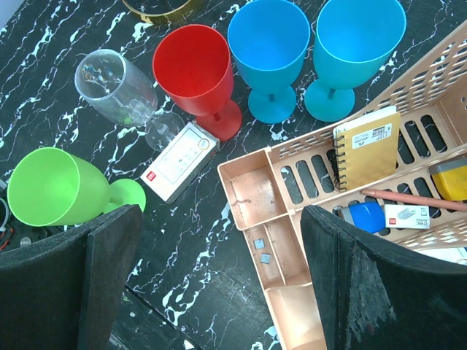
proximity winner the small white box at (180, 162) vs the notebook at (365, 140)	the notebook
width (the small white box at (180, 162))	6.0 cm
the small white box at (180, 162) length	11.5 cm
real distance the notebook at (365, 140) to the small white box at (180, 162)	24.9 cm
